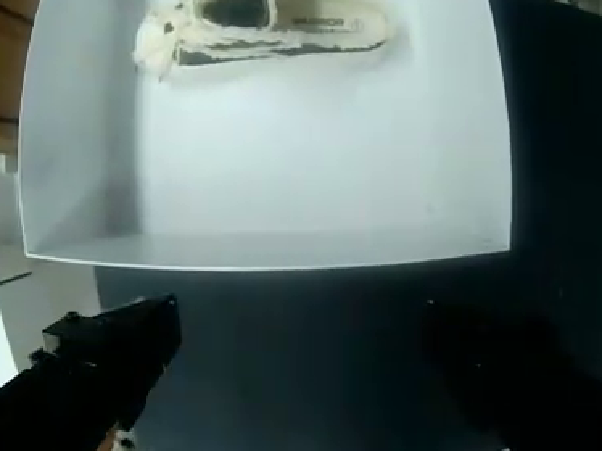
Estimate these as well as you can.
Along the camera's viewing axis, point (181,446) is 15.5 inches out.
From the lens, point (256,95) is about 12.6 inches away.
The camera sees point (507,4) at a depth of 12.4 inches.
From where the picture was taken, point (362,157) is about 13.1 inches away.
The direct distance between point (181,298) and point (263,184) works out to 6.2 inches.
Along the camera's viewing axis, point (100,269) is 13.8 inches out.
